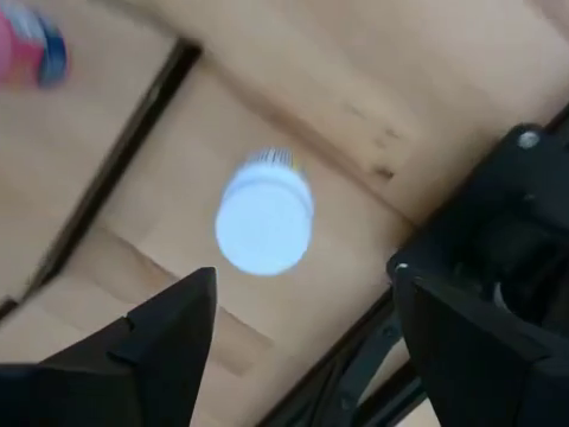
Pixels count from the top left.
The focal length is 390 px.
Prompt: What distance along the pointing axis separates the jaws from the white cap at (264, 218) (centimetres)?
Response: 6.6

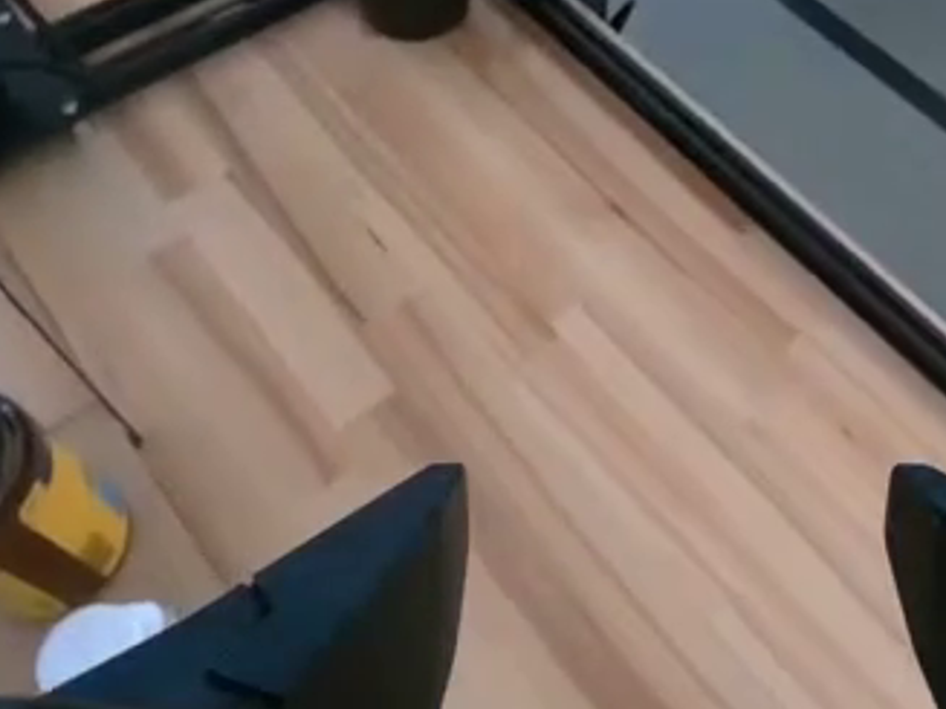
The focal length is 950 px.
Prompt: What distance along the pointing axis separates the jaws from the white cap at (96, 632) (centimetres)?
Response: 19.9

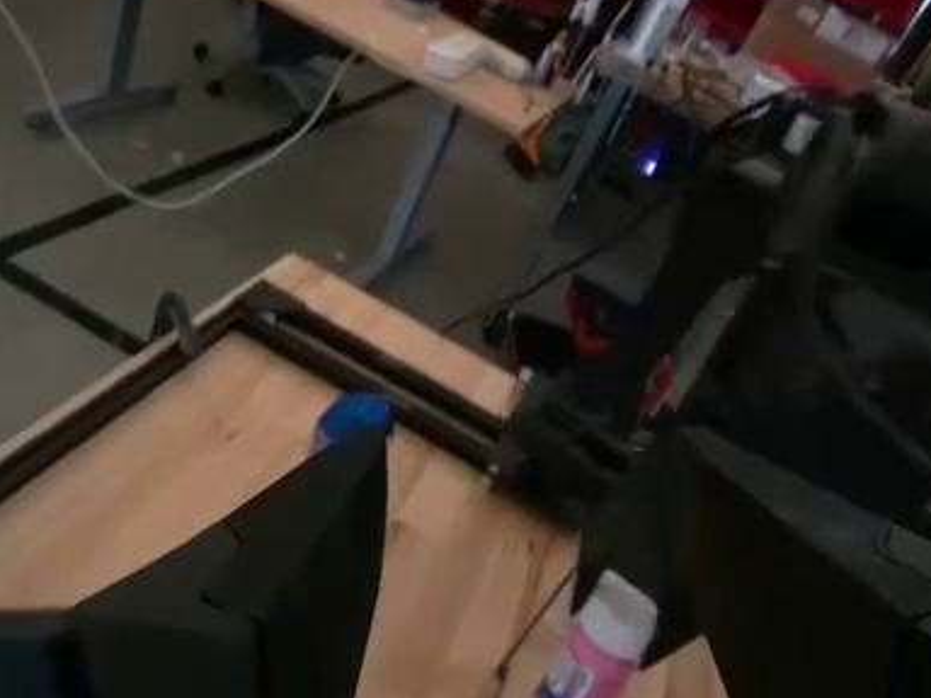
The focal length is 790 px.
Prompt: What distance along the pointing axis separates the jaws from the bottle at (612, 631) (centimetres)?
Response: 21.7

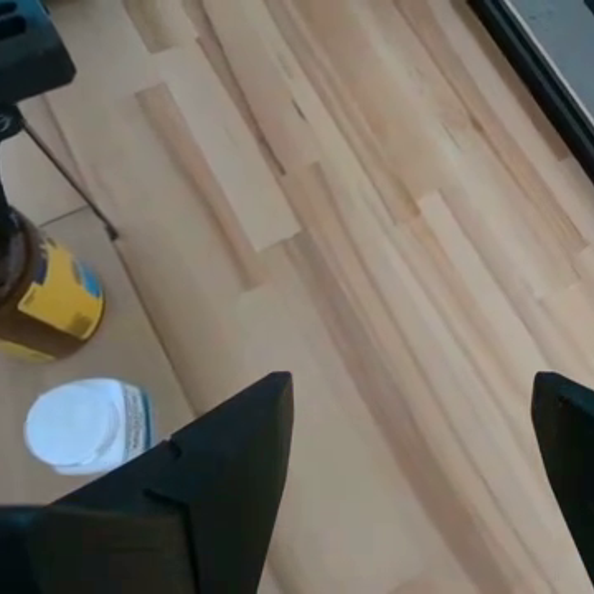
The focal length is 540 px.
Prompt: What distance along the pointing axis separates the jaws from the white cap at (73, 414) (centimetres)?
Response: 13.3

